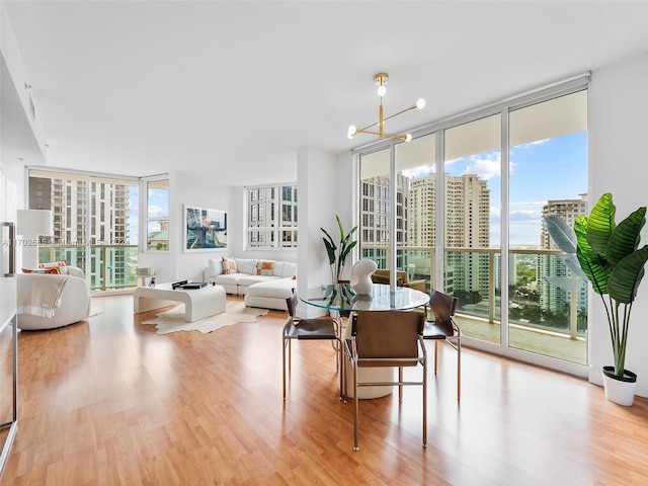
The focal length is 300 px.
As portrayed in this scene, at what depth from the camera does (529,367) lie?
112 inches

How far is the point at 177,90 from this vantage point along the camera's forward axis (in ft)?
9.54

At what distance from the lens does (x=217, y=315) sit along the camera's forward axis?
4715 mm

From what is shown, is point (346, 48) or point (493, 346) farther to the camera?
point (493, 346)

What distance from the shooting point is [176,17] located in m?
1.95

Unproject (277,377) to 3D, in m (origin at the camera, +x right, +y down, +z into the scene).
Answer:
(-0.40, 1.16, 2.63)

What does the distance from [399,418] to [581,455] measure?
982mm

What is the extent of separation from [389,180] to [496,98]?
160 centimetres

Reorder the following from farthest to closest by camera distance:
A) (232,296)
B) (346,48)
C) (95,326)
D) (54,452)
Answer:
1. (232,296)
2. (95,326)
3. (346,48)
4. (54,452)

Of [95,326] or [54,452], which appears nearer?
[54,452]

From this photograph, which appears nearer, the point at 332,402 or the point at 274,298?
the point at 332,402

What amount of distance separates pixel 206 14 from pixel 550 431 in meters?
3.39

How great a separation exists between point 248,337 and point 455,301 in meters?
2.46

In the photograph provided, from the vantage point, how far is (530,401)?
2.22 meters

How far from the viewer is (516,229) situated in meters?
3.08

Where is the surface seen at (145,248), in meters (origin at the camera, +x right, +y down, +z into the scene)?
(-4.14, 0.13, 7.03)

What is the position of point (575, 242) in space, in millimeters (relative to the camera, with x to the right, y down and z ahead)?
(2080, -4, 2506)

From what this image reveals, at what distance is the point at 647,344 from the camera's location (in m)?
2.30

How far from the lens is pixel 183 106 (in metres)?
3.26

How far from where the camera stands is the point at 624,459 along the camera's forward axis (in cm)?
164

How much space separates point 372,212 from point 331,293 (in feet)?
7.63

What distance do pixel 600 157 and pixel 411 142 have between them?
6.56ft

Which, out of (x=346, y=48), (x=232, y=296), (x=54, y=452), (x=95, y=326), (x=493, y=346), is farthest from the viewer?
(x=232, y=296)
